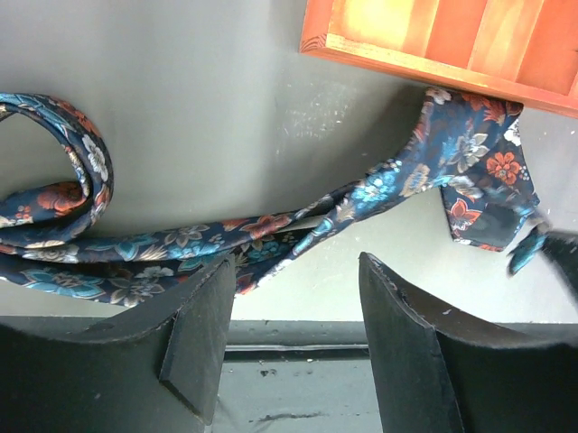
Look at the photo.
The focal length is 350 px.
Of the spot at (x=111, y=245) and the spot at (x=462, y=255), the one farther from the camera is the spot at (x=462, y=255).
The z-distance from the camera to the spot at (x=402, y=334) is eighty-seven millimetres.
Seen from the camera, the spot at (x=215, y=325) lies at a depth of one hundred fourteen millimetres.
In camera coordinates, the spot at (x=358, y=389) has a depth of three hundred thirty-six millimetres.
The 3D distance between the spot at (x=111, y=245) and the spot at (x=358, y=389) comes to two hundred fifty-nine millimetres.
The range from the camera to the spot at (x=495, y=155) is two hundred seventy-six millimetres.
